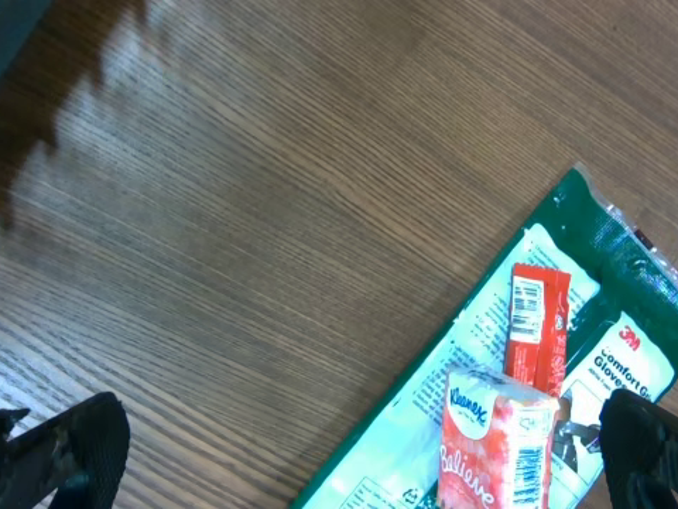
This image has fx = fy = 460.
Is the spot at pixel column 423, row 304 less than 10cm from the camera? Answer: No
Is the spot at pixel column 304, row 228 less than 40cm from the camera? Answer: Yes
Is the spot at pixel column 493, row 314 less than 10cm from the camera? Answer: No
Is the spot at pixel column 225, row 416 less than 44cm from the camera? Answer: Yes
